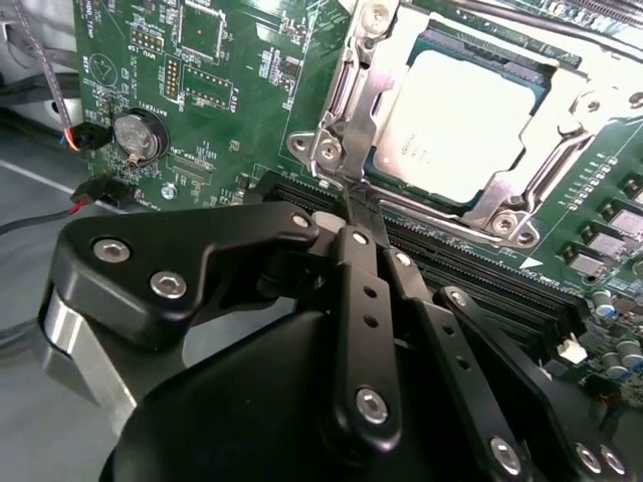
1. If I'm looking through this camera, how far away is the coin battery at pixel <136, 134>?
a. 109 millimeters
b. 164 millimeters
b
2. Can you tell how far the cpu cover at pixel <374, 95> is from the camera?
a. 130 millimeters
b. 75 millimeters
a
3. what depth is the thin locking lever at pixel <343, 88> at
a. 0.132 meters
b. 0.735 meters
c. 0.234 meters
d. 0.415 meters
a
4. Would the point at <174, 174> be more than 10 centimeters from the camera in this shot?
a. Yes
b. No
a
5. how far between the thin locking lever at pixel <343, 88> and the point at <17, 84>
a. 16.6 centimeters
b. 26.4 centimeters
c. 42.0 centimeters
a
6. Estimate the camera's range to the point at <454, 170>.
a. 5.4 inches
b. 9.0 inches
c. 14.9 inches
a
